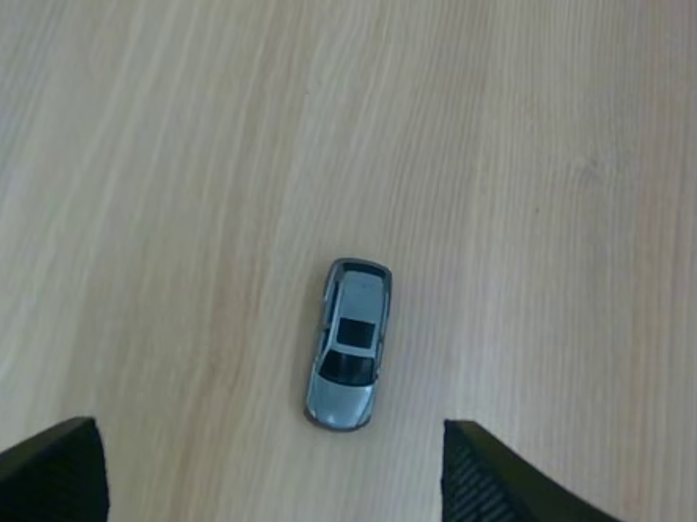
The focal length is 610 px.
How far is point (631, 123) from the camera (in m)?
0.31
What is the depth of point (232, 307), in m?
0.24
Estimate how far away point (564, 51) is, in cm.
31.1
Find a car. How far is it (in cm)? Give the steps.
Pixel: (357, 290)
Opposite edges: (335, 430), (364, 260)
Size in pixels = √((364 − 335)² + (430 − 260)²) = 172 px
True size ≈ 6.7 cm
Depth = focal length × true size ÷ size in pixels = 610 × 6.7 ÷ 172 = 23.8 cm
